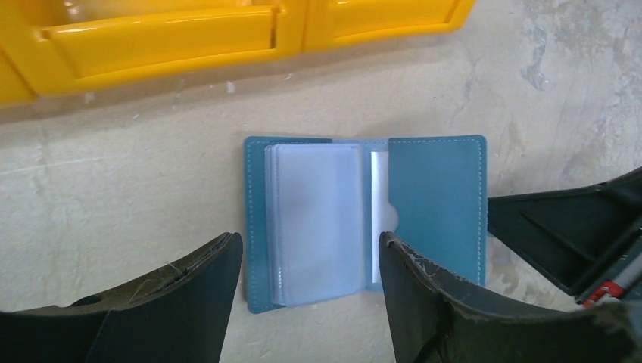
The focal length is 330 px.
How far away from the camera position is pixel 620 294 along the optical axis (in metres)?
0.166

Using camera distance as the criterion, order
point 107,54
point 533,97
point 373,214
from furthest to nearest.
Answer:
1. point 533,97
2. point 373,214
3. point 107,54

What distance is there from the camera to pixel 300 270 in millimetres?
196

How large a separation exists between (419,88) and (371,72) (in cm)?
4.3

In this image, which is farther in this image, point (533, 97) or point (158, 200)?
point (533, 97)

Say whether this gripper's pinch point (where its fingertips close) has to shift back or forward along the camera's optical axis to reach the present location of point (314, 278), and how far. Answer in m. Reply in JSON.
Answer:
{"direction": "forward", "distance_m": 0.051}

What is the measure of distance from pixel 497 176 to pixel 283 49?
214 mm

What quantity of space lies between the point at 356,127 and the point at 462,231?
9.5 centimetres

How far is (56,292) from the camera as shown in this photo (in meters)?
0.161

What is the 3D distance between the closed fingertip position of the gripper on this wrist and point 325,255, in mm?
56

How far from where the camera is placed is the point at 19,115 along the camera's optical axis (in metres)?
0.153

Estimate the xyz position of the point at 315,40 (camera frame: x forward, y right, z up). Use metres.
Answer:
(0.171, -0.006, 0.076)

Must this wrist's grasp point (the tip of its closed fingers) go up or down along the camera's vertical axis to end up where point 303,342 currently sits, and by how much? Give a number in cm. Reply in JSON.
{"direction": "down", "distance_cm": 8.0}

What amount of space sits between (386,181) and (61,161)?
174mm

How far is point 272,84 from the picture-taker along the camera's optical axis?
0.658 feet

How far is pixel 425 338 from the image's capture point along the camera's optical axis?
82mm

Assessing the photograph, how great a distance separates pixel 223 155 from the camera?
0.191 metres

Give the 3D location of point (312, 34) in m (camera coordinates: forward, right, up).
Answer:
(0.168, -0.007, 0.078)

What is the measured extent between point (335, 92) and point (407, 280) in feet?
0.493

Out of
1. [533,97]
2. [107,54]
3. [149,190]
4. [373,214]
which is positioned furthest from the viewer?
[533,97]

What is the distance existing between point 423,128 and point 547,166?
0.150 meters

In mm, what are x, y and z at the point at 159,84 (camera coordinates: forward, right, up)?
(176, -91, 55)

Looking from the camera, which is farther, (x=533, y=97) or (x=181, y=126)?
(x=533, y=97)

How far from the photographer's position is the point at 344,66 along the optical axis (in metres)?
0.219

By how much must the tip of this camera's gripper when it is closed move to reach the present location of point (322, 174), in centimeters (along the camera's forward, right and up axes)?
(4.7, 0.5, 3.1)

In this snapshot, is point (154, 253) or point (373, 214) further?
point (373, 214)

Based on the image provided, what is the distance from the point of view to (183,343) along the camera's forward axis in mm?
86
